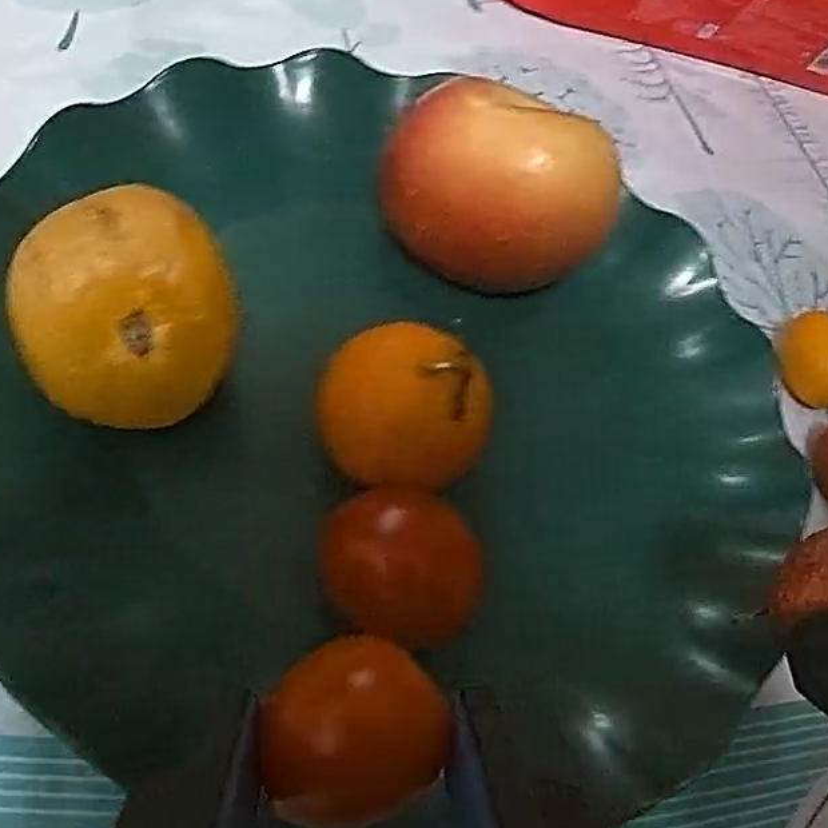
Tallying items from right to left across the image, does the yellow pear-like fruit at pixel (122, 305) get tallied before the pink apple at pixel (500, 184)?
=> no
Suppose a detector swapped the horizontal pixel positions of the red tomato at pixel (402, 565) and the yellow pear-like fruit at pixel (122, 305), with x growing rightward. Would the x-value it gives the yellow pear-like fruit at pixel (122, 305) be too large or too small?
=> too large
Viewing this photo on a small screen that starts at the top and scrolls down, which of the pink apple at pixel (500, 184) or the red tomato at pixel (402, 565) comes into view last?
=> the red tomato
